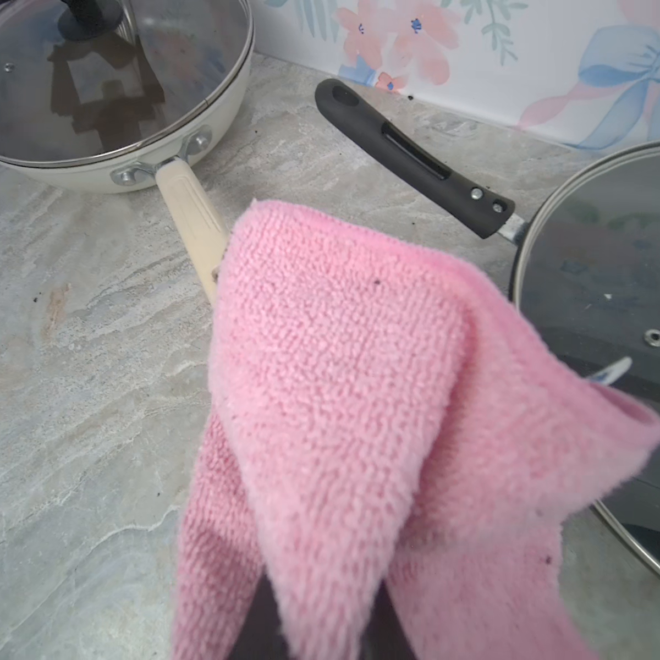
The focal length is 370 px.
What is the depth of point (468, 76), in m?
0.423
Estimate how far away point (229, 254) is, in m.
0.100
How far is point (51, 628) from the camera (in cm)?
26.5
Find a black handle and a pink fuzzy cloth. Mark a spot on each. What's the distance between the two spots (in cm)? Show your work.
Black handle: pixel (482, 209), depth: about 27.6 cm
Pink fuzzy cloth: pixel (405, 450), depth: about 7.1 cm
Difference in the image plane: about 14.5 cm
Depth difference = 27.6 - 7.1 = 20.5 cm
Total distance = sqrt(difference in the image plane^2 + depth difference^2) = sqrt(14.5^2 + 20.5^2) = 25.1 cm
